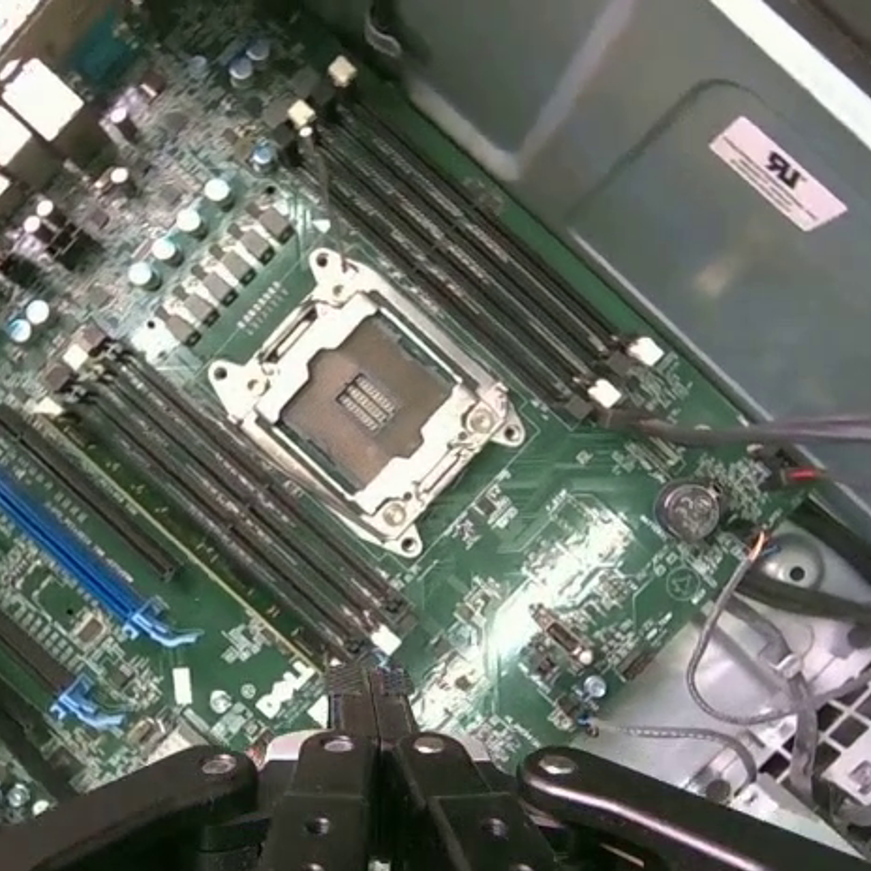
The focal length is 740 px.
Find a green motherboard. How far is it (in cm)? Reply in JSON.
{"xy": [543, 586], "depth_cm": 27.6}
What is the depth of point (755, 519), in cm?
27.3
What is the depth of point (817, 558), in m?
0.29
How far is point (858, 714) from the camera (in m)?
0.27
